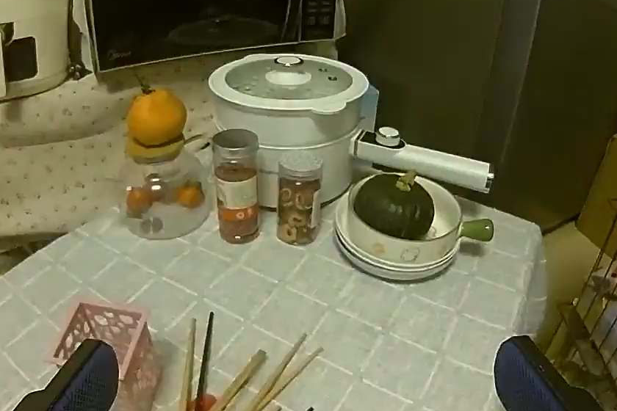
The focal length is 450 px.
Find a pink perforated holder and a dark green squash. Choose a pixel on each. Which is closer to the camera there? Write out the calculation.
Pink perforated holder: at (120, 326), depth: about 39.9 cm
Dark green squash: at (393, 204), depth: about 54.0 cm
Compare the depths: 39.9 < 54.0
Closer: pink perforated holder
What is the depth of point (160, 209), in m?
0.606
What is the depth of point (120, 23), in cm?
64.0
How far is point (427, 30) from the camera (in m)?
0.848
